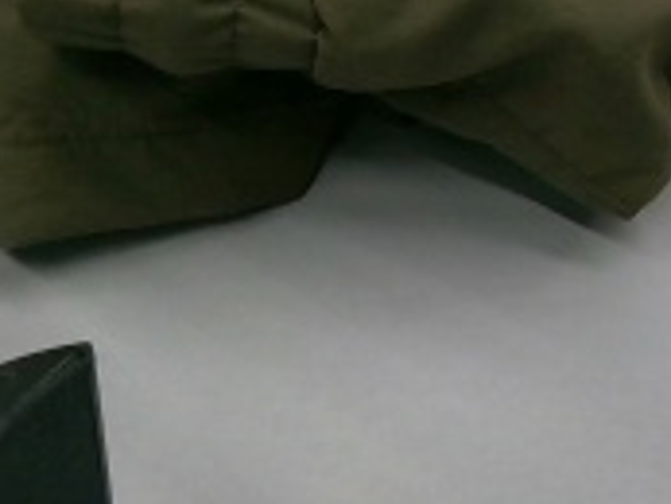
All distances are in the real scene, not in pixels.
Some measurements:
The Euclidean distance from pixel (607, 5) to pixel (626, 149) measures 0.029 meters.
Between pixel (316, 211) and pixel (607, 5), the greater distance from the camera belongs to pixel (316, 211).
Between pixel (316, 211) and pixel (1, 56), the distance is 0.068 meters.
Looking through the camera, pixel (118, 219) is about 0.176 meters away.
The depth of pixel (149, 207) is 0.178 meters.
